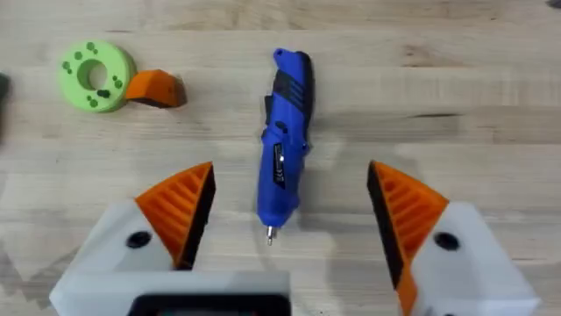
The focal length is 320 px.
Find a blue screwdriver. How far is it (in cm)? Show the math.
Location: (285, 132)
Opposite edges: (274, 237), (294, 51)
Apparent size = sqrt((294 - 274)^2 + (237 - 51)^2) = 187 px
Actual size: about 22.2 cm
Depth = focal length * actual size / apparent size = 320 * 22.2 / 187 = 38.0 cm
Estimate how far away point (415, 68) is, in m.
0.385
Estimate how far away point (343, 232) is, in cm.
39.5
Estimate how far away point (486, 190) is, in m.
0.384
